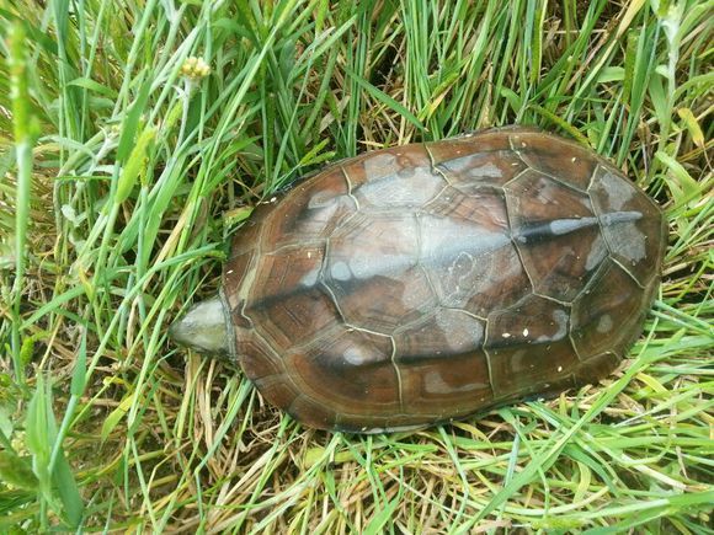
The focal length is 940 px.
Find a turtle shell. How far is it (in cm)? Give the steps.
Pixel: (441, 282)
Edges: (234, 326), (662, 234)
Size in the image = sqrt((662 - 234)**2 + (326 - 234)**2) = 438 px
Physical size ~ 17.5 cm
Distance = focal length * physical size / size in the image = 940 * 17.5 / 438 = 37.6 cm
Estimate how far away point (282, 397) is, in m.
0.388
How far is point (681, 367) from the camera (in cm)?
39.0
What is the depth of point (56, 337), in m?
0.402
